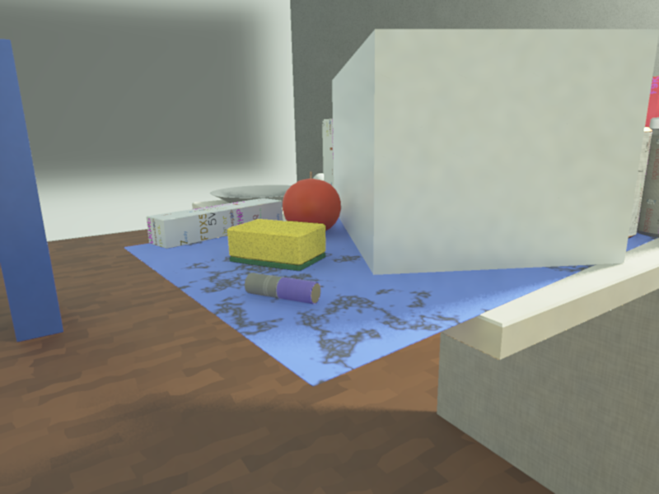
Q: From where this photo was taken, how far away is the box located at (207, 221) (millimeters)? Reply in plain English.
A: The depth is 587 millimetres.
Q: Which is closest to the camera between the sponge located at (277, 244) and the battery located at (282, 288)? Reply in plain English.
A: The battery is in front.
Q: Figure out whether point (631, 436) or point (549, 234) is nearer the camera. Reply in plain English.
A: It looks like point (549, 234) is nearer.
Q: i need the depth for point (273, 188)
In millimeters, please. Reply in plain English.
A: 991 millimetres or so.
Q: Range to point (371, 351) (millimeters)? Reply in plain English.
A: The depth is 283 millimetres.
